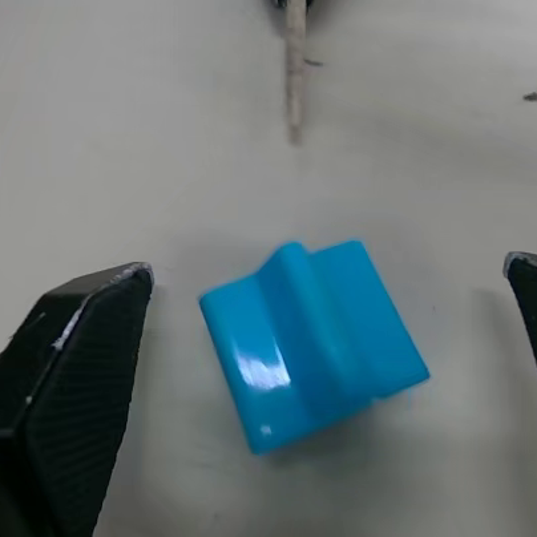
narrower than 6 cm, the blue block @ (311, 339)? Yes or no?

yes

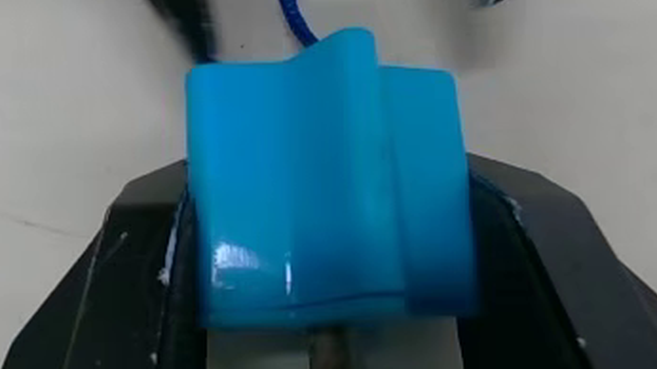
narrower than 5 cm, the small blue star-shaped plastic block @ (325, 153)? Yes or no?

yes

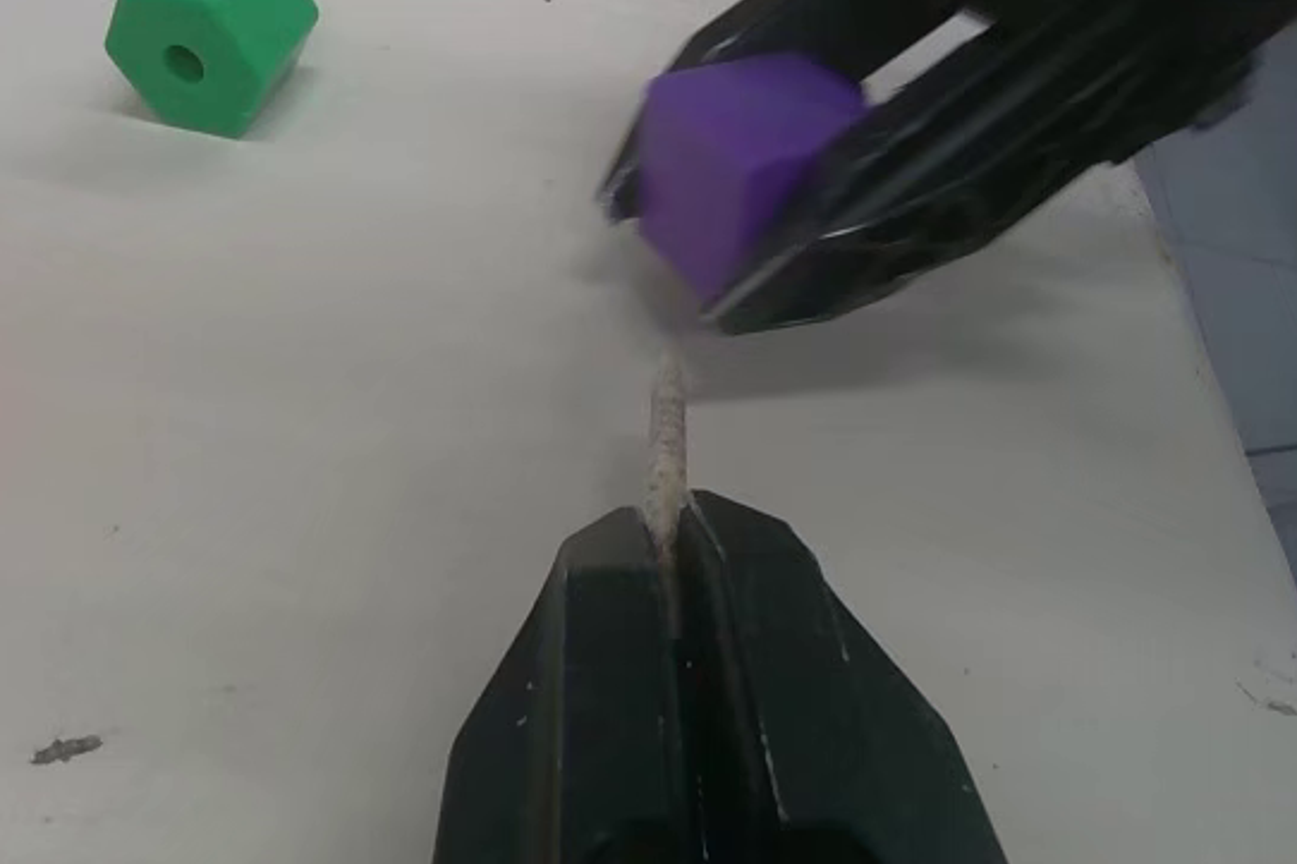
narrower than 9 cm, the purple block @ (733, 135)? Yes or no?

yes

